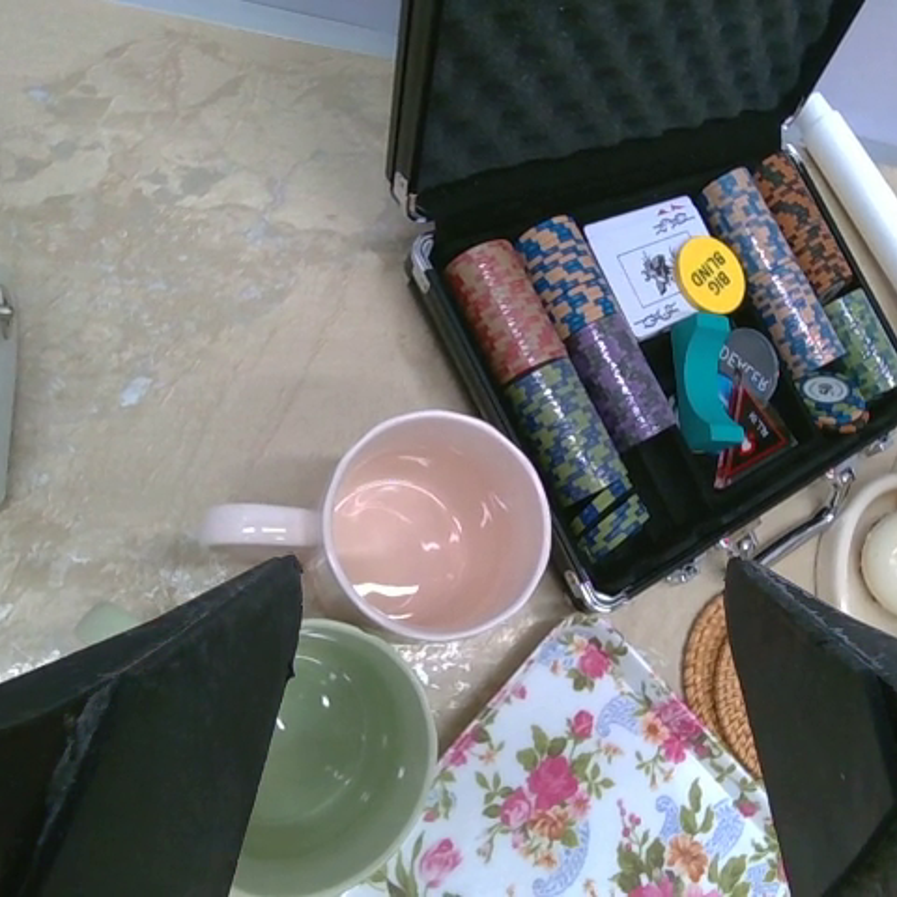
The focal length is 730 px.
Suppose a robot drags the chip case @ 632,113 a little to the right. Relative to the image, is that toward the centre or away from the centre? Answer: away from the centre
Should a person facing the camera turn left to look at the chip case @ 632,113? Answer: yes
